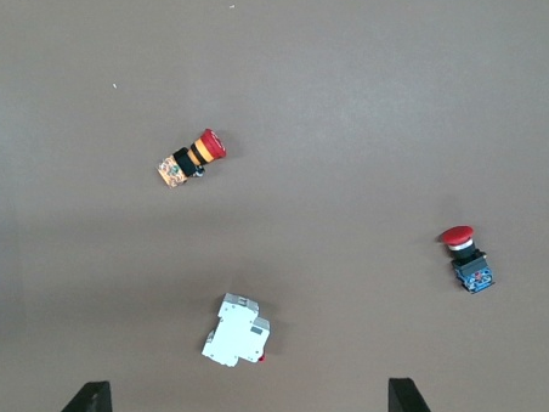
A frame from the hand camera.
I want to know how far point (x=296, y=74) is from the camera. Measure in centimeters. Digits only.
56.2
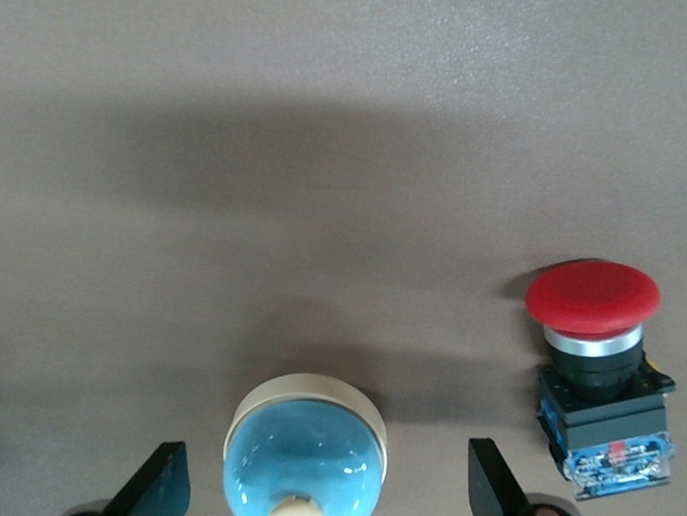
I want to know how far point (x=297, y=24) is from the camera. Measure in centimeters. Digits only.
14.3
